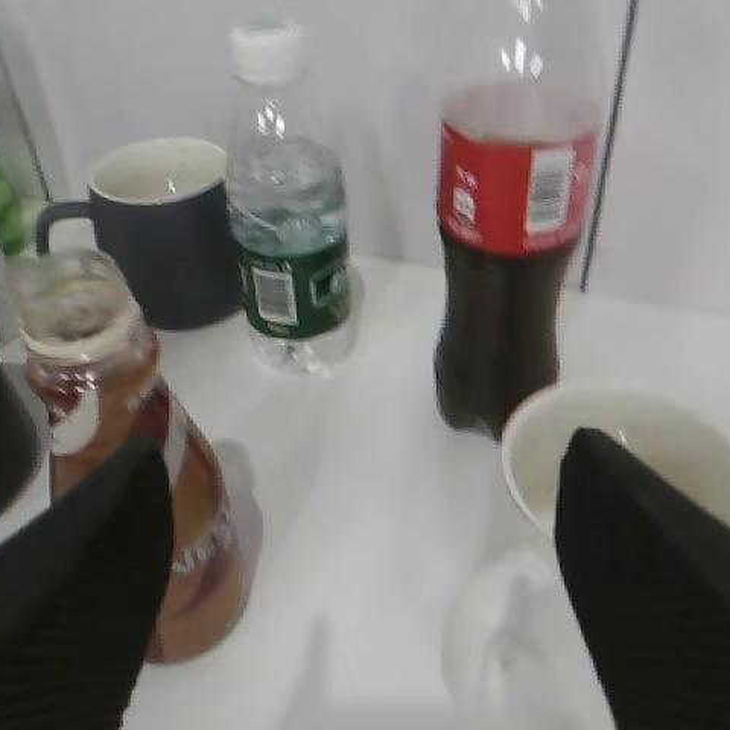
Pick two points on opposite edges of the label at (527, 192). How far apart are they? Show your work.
True size ≈ 5.6 cm
Endpoints: (440, 187), (589, 196)
Size in pixels = √((589 − 440)² + (196 − 187)²) = 149 px
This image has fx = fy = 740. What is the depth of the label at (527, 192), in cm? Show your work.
Depth = focal length × true size ÷ size in pixels = 740 × 5.6 ÷ 149 = 27.8 cm
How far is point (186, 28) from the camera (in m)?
0.433
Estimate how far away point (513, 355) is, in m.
0.324
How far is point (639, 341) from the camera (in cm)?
40.6
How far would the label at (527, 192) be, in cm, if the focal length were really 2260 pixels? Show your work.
Depth = focal length × true size ÷ size in pixels = 2260 × 5.6 ÷ 149 = 84.9 cm
